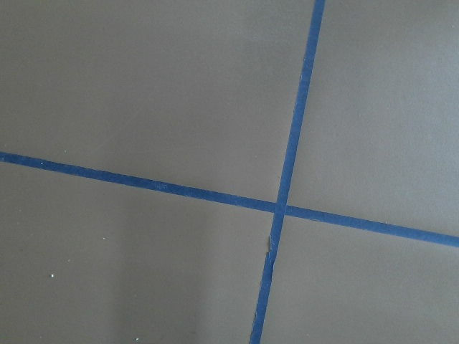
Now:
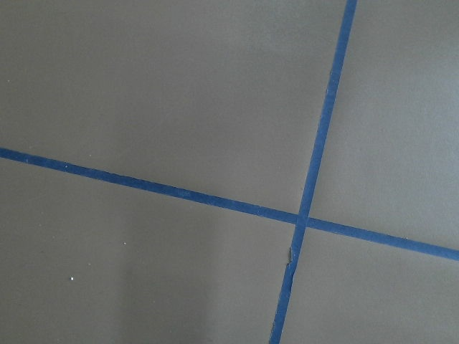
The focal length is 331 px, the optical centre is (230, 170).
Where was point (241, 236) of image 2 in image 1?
[220, 226]
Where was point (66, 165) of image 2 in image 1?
[41, 162]
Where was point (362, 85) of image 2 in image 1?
[336, 70]
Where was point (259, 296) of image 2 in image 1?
[240, 286]
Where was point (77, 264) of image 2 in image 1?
[56, 261]
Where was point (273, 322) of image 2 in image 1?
[255, 312]
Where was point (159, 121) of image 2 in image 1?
[133, 114]
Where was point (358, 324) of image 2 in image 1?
[340, 310]
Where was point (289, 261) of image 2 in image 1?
[269, 250]
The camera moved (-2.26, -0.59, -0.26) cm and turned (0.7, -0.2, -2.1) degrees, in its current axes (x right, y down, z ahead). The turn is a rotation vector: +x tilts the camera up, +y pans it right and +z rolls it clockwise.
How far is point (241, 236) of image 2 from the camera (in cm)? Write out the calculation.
In image 1: (220, 226)
Lens distortion: small
Without the rotation = (220, 226) rotated by (-0.7, 0.2, 2.1) degrees = (219, 230)
Shift in x = 219 - 241 = -22 px
Pixels from centre = 219 - 230 = -11 px
Depth = (focal length * move right - pixels from centre * move ahead) / shift = (331 * (-2.26) - (-11) * (-0.26)) / (-22) = (-748.06 - 2.86) / (-22) = -750.92 / (-22) = 34.1 cm
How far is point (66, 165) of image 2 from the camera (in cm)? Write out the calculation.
In image 1: (41, 162)
Lens distortion: small
Without the rotation = (41, 162) rotated by (-0.7, 0.2, 2.1) degrees = (43, 159)
Shift in x = 43 - 66 = -23 px
Pixels from centre = 43 - 230 = -187 px
Depth = (focal length * move right - pixels from centre * move ahead) / shift = (331 * (-2.26) - (-187) * (-0.26)) / (-23) = (-748.06 - 48.62) / (-23) = -796.68 / (-23) = 34.6 cm
